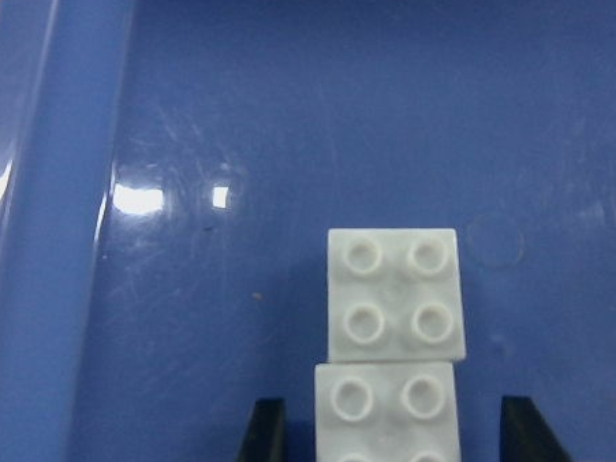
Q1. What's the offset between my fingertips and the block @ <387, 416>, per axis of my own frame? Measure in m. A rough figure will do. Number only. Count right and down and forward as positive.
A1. +0.00, -0.01, -0.02

